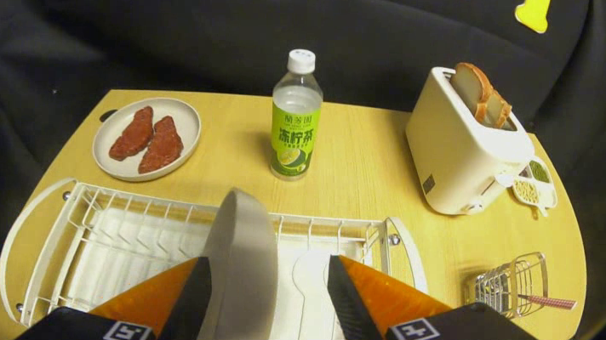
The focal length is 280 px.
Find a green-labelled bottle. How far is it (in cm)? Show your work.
Location: (296, 121)
Opposite edges: (272, 113), (320, 114)
Size in pixels = √((320 − 272)² + (114 − 113)²) = 48 px
Physical size ≈ 5.7 cm
Distance = focal length × physical size / size in pixels = 280 × 5.7 / 48 = 33.2 cm
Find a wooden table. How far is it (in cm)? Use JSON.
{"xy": [368, 163], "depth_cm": 42.9}
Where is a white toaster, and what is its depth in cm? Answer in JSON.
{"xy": [458, 150], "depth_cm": 30.4}
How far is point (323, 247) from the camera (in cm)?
32.2
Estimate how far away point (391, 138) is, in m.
0.470
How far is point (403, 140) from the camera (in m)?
0.470
